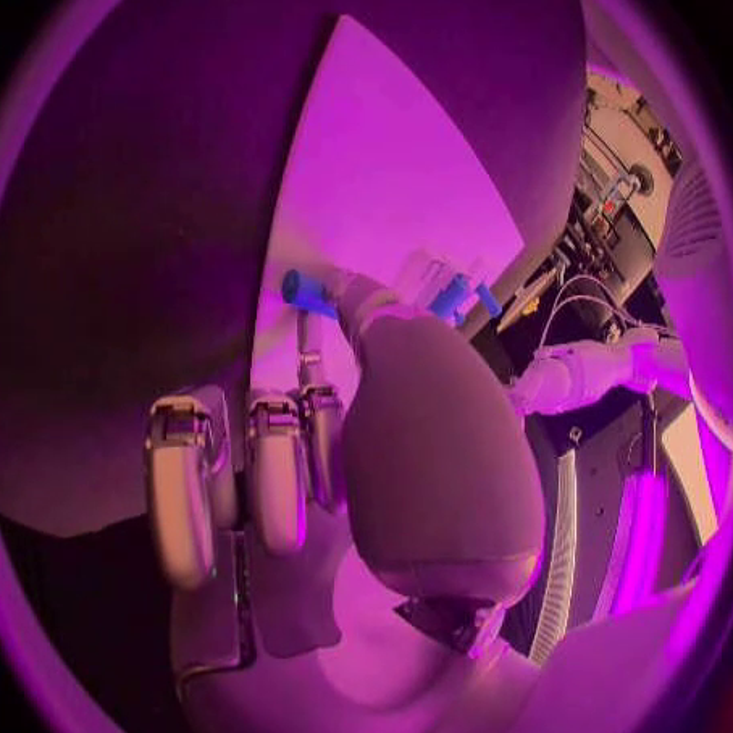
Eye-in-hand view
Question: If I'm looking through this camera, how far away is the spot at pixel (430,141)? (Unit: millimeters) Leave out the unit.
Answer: 87

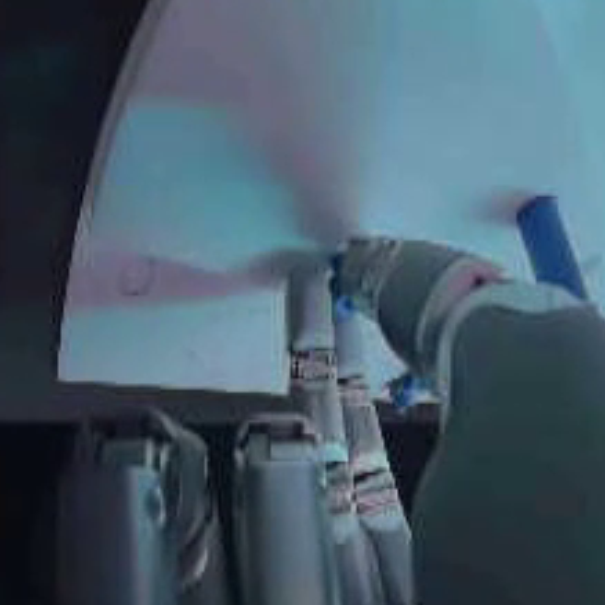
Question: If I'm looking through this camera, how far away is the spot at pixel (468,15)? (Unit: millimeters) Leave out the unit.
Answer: 78

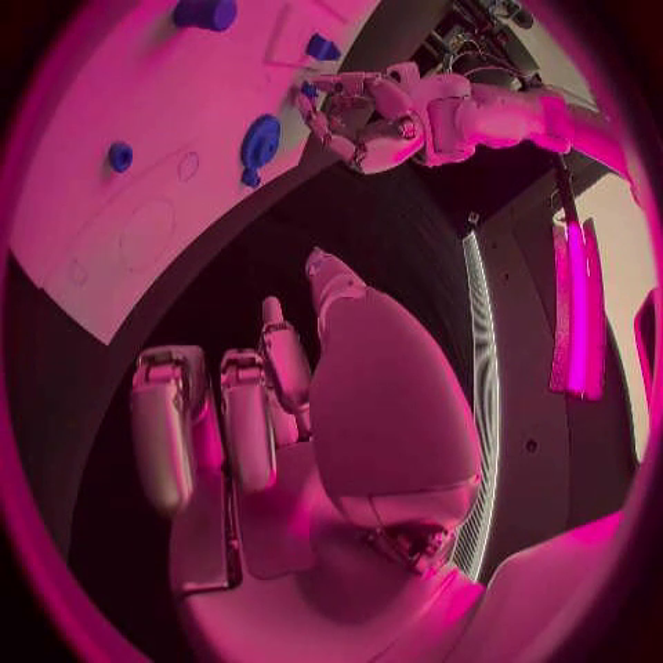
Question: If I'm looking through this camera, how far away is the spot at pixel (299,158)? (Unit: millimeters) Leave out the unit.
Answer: 310

